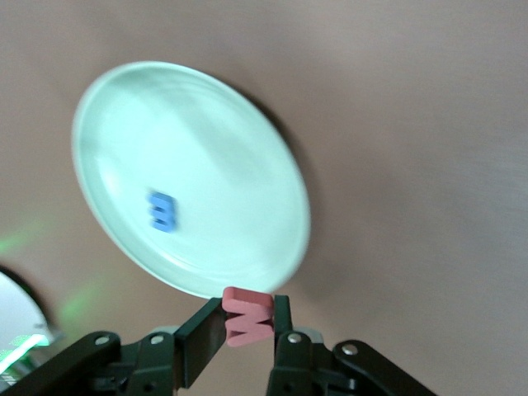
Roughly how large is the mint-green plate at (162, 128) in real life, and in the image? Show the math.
Actual size ≈ 19.7 cm
Opposite edges: (93, 83), (288, 278)
Apparent size = sqrt((288 - 93)^2 + (278 - 83)^2) = 276 px
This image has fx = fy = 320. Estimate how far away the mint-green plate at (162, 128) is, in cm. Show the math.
Distance from the camera = focal length * actual size / apparent size = 320 * 19.7 / 276 = 22.8 cm
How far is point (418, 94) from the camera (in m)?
0.177
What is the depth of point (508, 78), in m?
0.160
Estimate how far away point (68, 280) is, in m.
0.419
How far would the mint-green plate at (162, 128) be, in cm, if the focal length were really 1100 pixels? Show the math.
Distance from the camera = focal length * actual size / apparent size = 1100 * 19.7 / 276 = 78.5 cm
